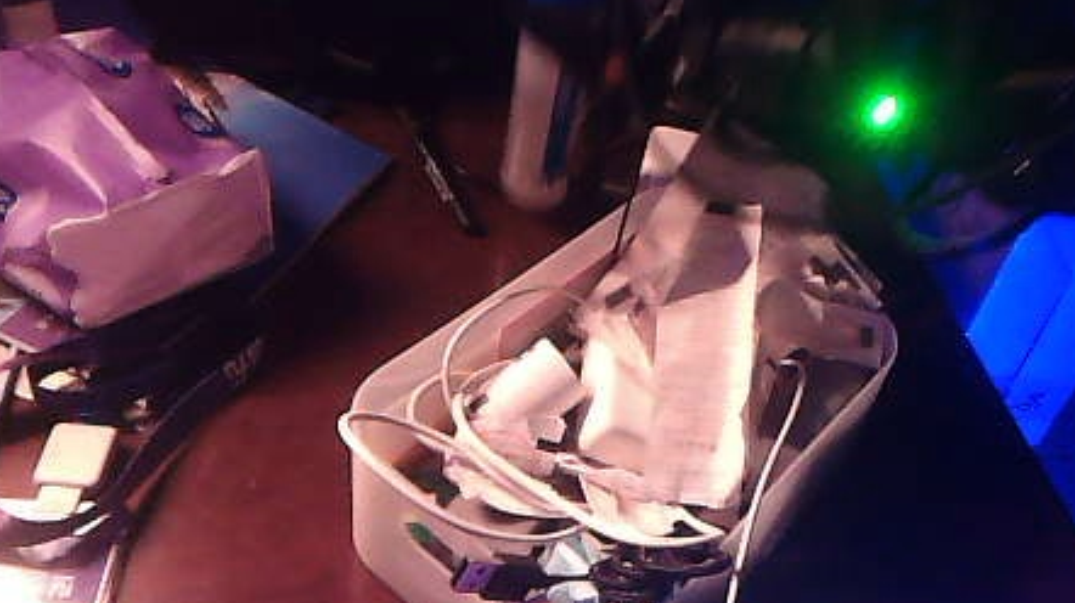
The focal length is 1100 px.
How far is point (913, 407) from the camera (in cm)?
59.8
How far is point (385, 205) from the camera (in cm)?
62.8
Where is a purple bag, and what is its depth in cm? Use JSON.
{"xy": [96, 188], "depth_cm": 47.7}
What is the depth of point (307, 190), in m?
0.615
